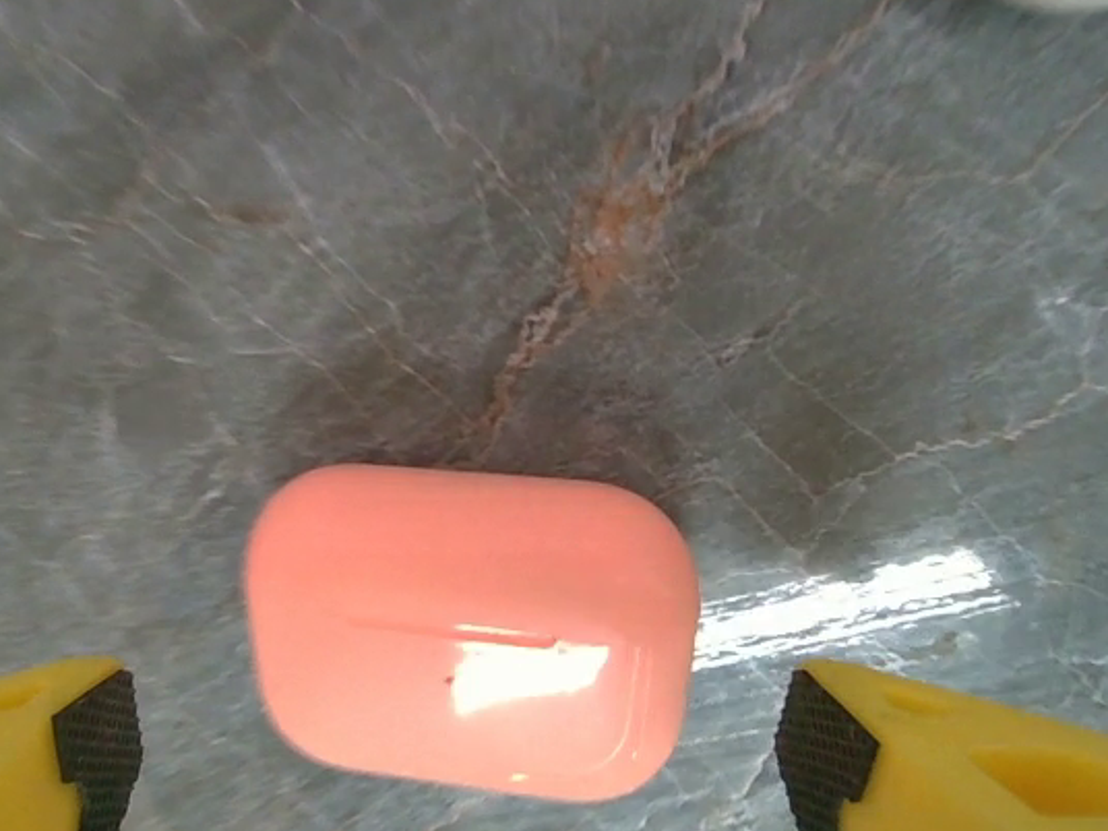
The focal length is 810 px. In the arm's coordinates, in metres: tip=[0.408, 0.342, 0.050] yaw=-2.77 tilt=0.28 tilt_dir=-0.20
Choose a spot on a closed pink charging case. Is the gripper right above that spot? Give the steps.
Closed pink charging case: at (466, 625)
Going straight down, the gripper lands at: (471, 658)
Gap right in the image ≈ 0.000 m
Gap up in the image ≈ 0.004 m
Image right, in the arm's axes = (cos(yaw), sin(yaw)) = (cos(-2.77), sin(-2.77)) = (-0.932, -0.363)
Image up, in the arm's axes = (-sin(yaw), cos(yaw)) = (0.363, -0.932)
Move = gap right × image right + gap up × image up = 0.000 × (-0.932, -0.363) + 0.004 × (0.363, -0.932) = (0.001, -0.004) m
New position = tip + move = (0.408, 0.342) + (0.001, -0.004) = (0.409, 0.338) m
Distance to move = √(0.001² + (-0.004)²) = 0.004 m
Lined up (within 0.02 m)? 0.004 < 0.02, so yes
